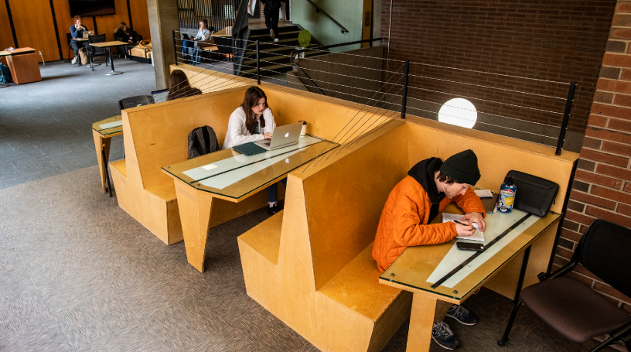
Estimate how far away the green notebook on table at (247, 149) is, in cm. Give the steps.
Edges: (232, 147), (266, 150)
Actual size: about 29.7 cm
Size in the image = sqrt((266 - 232)^2 + (150 - 147)^2) = 34 px
Focal length: about 420 px
Depth = focal length * actual size / size in the image = 420 * 29.7 / 34 = 366.9 cm
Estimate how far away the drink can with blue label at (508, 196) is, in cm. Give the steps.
Edges: (511, 175), (503, 212)
Actual size: about 24.0 cm
Size in the image = sqrt((511 - 503)^2 + (212 - 175)^2) = 38 px
Depth = focal length * actual size / size in the image = 420 * 24.0 / 38 = 265.3 cm
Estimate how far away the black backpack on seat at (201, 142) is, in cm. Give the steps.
Edges: (188, 150), (218, 142)
Actual size: about 29.0 cm
Size in the image = sqrt((218 - 188)^2 + (150 - 142)^2) = 31 px
Depth = focal length * actual size / size in the image = 420 * 29.0 / 31 = 392.9 cm
